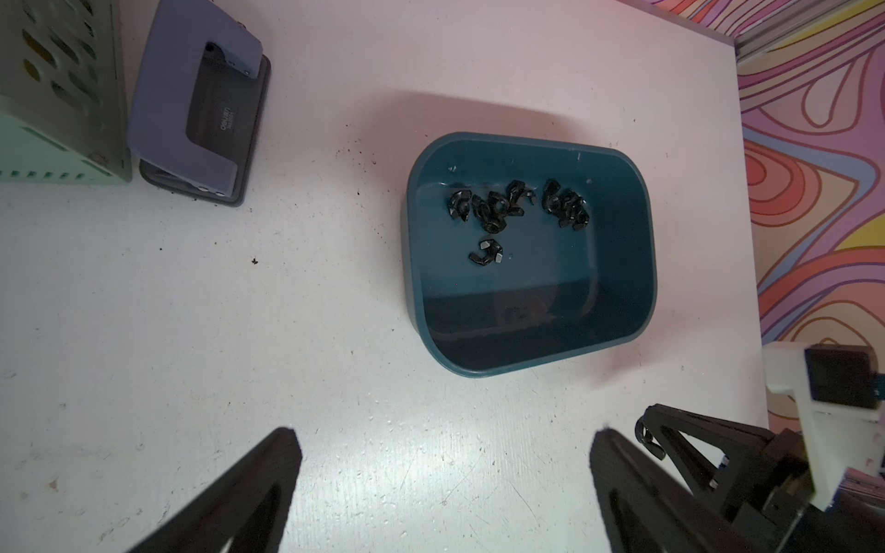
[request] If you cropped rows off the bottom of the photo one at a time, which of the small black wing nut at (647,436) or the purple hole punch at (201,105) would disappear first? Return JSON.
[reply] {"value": "the small black wing nut"}
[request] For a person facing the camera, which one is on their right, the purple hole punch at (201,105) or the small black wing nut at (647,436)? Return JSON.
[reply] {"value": "the purple hole punch"}
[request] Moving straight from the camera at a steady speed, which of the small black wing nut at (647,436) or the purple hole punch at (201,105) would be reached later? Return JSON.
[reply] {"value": "the small black wing nut"}
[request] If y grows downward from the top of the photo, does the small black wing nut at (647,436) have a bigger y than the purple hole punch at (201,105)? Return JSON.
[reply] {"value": "yes"}
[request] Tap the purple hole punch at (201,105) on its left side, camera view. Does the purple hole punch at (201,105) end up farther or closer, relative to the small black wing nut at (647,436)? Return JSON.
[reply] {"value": "closer"}
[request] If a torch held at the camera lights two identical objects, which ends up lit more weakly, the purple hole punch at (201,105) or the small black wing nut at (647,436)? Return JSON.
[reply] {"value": "the small black wing nut"}
